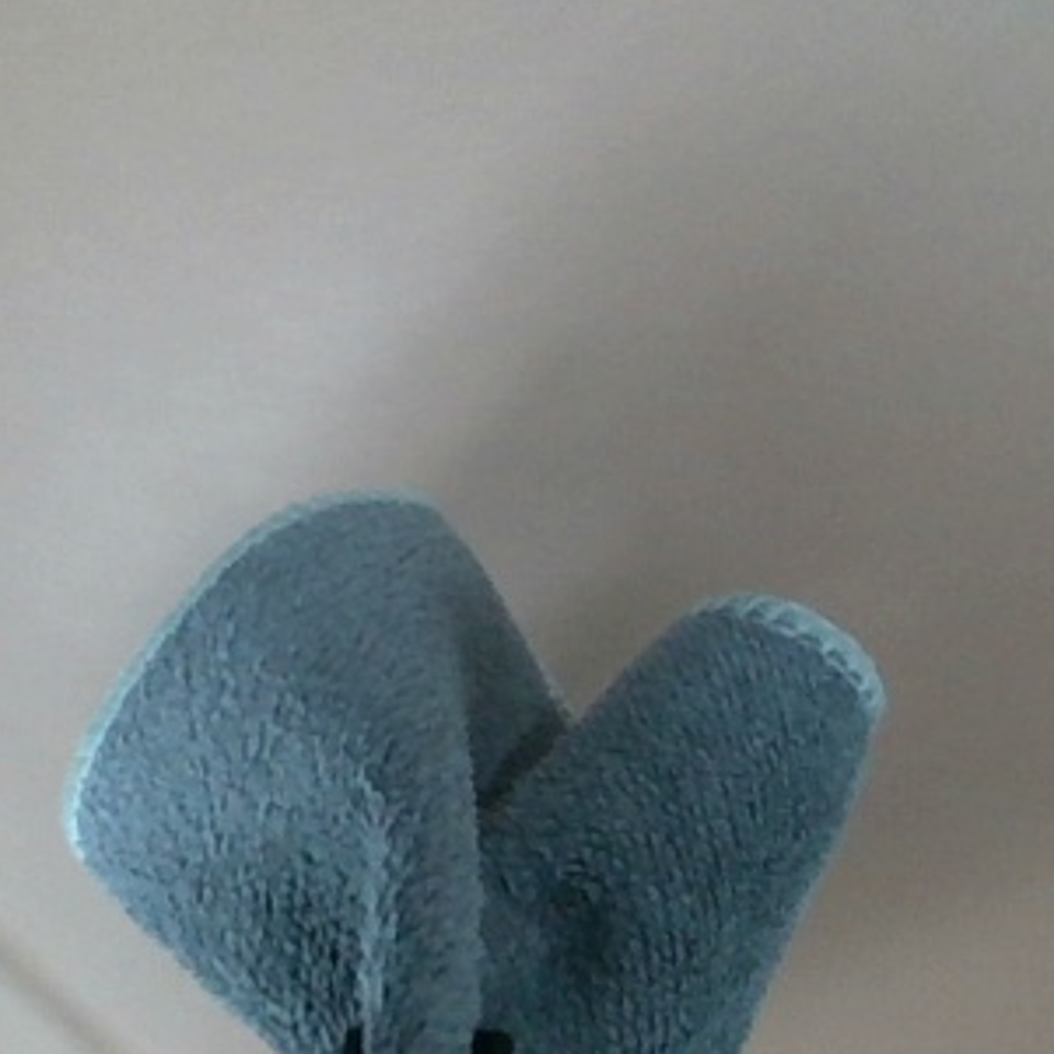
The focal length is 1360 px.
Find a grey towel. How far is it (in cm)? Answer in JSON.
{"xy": [344, 796], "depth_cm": 16.0}
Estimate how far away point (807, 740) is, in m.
0.18
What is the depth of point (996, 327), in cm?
45.4
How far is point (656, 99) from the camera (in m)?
0.45
